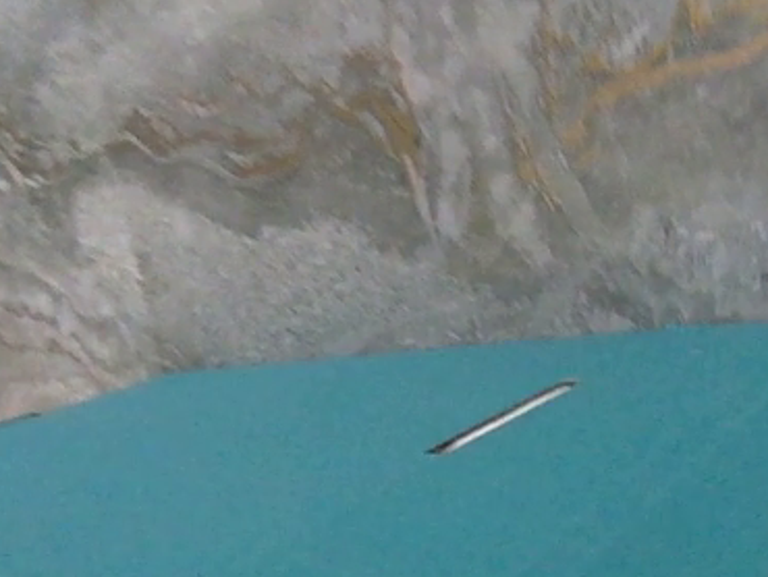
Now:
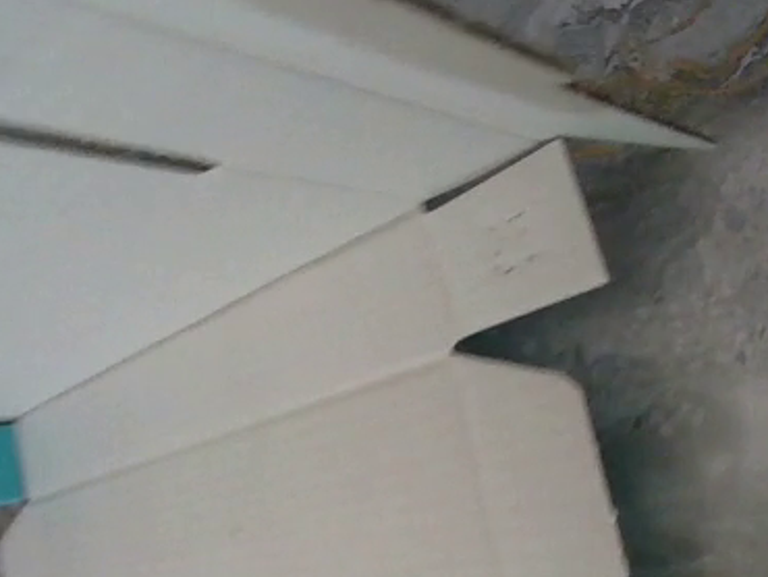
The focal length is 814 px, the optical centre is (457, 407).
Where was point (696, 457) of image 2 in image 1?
out of view
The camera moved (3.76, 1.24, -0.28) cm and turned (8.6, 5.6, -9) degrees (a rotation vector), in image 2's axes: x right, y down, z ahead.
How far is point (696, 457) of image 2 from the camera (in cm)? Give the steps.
In image 1: out of view, so can't triangulate
Depth by eye ≈ 14.9 cm
